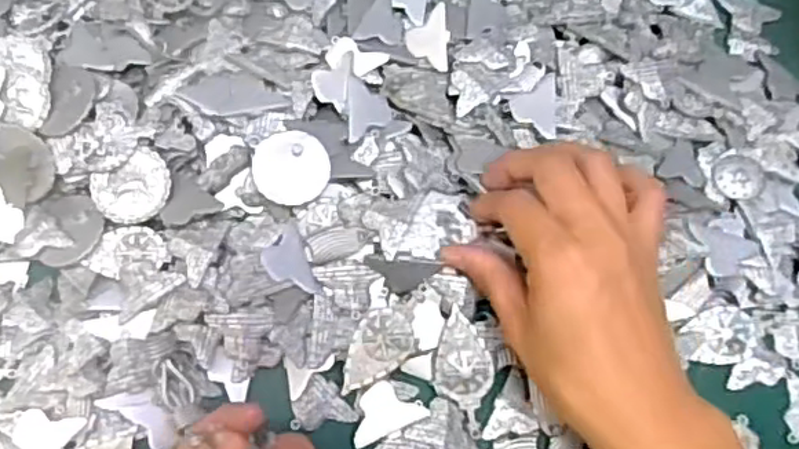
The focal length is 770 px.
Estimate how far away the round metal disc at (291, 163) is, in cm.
37.2
